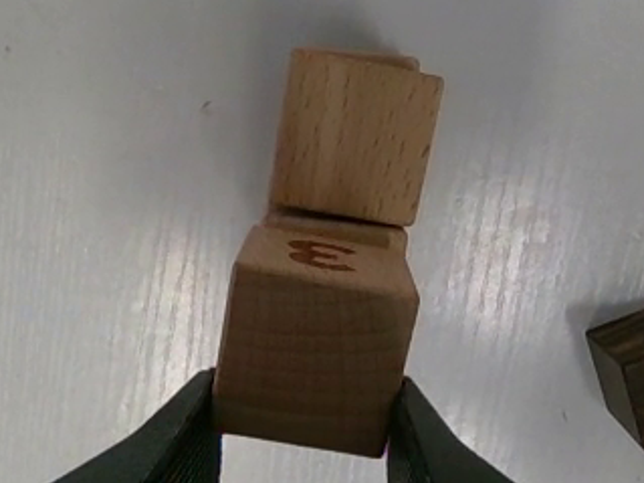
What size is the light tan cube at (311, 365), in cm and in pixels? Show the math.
Actual size ≈ 3.7 cm
Opposite edges: (299, 442), (333, 239)
Size in the image = √((333 − 299)² + (442 − 239)²) = 206 px
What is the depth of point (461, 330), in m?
0.243
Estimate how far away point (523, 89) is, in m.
0.224
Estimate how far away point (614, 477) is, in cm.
26.1
